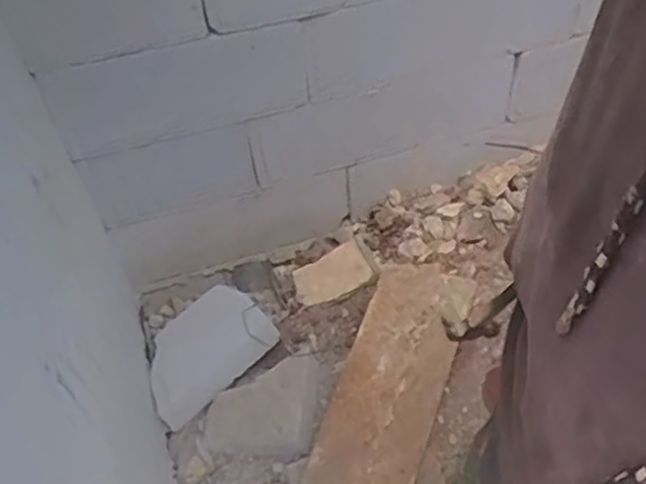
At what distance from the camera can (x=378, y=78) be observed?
152.5cm

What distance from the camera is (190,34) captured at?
1.280 meters

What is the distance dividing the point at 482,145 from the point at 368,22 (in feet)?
1.658

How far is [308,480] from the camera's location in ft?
4.287

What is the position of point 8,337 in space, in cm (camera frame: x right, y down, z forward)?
(-68.9, 21.1, 157.8)

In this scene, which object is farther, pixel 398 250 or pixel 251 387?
pixel 398 250

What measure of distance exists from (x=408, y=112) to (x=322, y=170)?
24.5 cm

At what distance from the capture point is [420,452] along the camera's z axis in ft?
4.248

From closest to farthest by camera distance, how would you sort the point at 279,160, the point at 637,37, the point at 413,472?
the point at 637,37, the point at 413,472, the point at 279,160

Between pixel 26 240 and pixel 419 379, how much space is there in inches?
33.47

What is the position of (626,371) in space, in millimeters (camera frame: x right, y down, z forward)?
(118, 50, 263)

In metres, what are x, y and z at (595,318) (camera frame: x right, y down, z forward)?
(0.111, 0.031, 0.277)

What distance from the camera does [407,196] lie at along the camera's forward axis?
1.771 meters

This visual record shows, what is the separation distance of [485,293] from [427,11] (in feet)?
1.992

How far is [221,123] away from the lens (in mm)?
1443

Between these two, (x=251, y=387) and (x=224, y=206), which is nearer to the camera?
(x=251, y=387)

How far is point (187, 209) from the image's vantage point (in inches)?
63.43

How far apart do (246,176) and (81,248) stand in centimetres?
38.7

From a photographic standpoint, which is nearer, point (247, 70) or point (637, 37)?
point (637, 37)

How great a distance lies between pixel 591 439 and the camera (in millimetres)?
291

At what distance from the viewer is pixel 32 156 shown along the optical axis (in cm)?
130.0

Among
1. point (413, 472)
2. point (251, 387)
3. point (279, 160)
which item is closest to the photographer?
point (413, 472)

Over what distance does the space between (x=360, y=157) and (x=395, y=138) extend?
95mm
